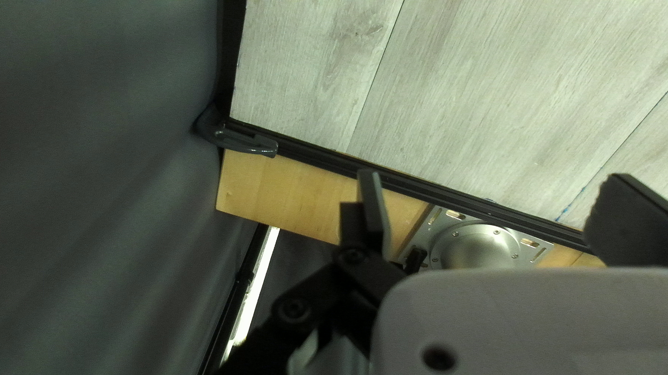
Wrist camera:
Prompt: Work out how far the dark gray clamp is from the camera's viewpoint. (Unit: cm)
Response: approx. 45.9 centimeters

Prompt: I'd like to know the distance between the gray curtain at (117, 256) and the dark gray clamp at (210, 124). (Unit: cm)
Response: approx. 19.3 centimeters

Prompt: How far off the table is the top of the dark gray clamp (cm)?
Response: approx. 4.1 centimeters

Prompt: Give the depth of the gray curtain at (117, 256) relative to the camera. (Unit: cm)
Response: approx. 33.0 centimeters

